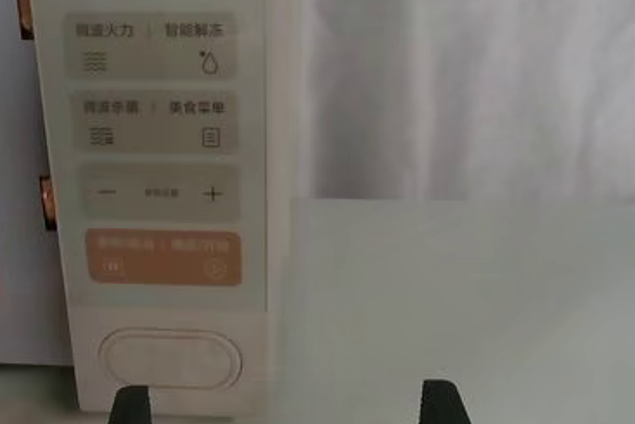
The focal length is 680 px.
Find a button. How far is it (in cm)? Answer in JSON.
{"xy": [163, 359], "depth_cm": 27.5}
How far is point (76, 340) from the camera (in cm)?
27.4
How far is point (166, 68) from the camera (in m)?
0.231
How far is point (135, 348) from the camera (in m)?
0.274
